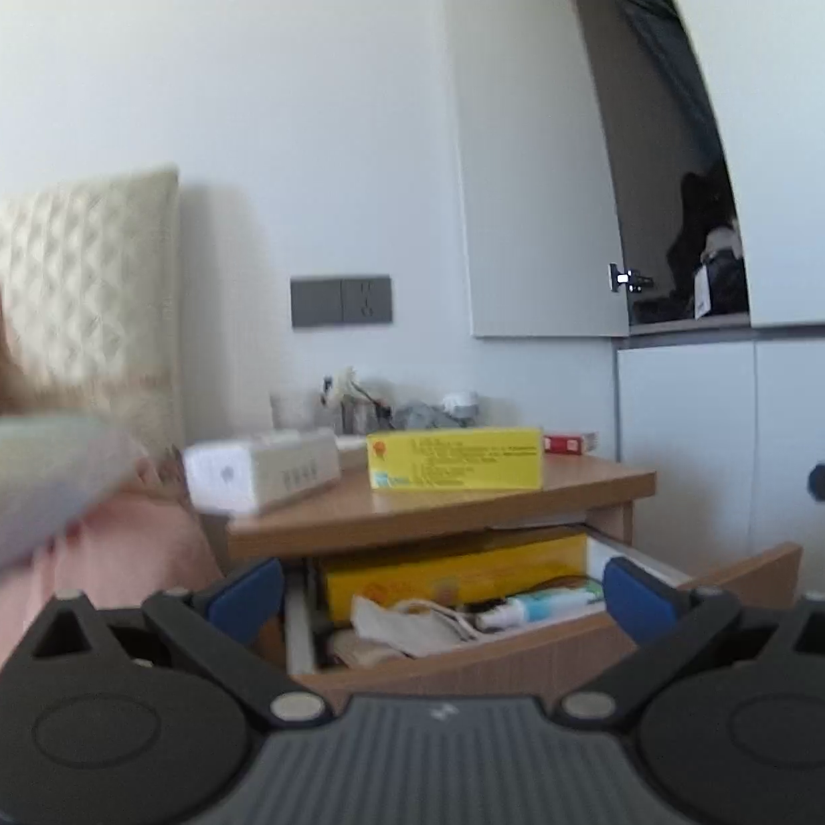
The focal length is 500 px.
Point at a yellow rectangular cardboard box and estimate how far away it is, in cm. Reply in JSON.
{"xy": [435, 457], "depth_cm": 44.3}
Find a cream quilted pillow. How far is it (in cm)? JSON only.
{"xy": [81, 257], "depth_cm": 51.8}
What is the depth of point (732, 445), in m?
0.72
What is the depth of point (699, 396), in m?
0.78
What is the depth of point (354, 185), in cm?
76.8
